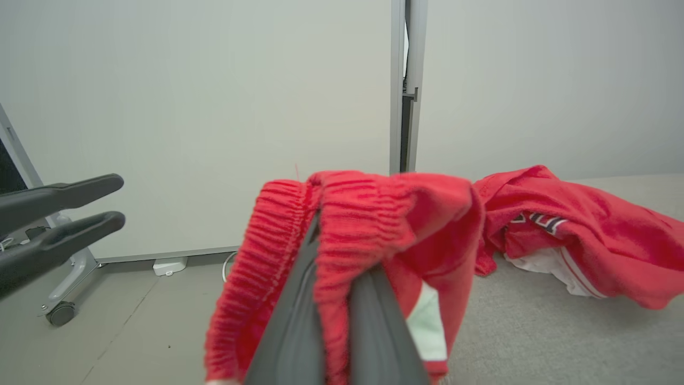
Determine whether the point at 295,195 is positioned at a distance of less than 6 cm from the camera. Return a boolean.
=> False
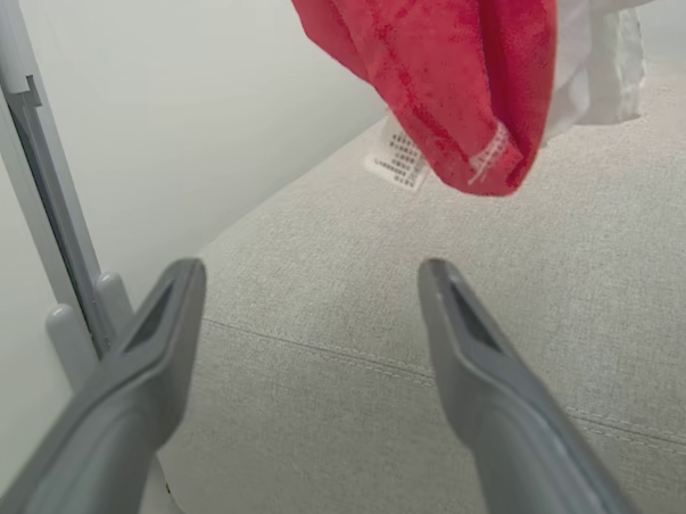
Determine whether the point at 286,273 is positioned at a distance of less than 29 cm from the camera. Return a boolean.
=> False
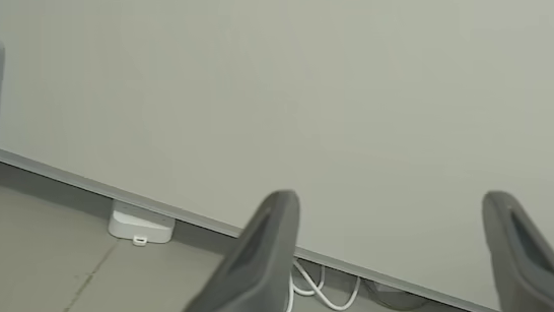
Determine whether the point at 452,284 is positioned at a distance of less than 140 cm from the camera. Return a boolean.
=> True
